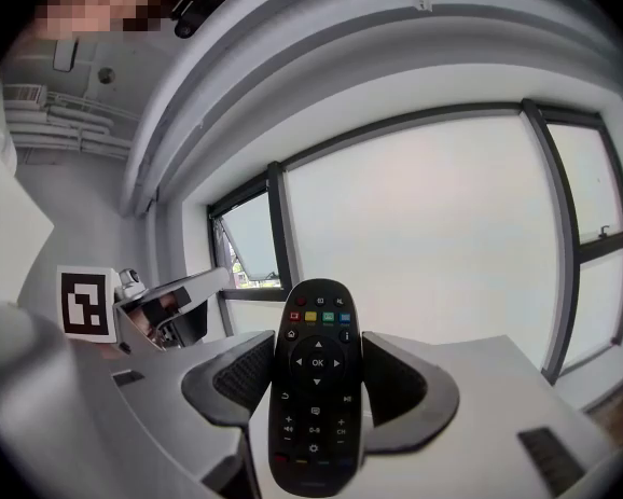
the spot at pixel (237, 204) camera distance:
125cm.
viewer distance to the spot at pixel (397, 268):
75cm.
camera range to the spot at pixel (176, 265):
135cm.
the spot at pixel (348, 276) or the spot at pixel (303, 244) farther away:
The spot at pixel (303, 244).
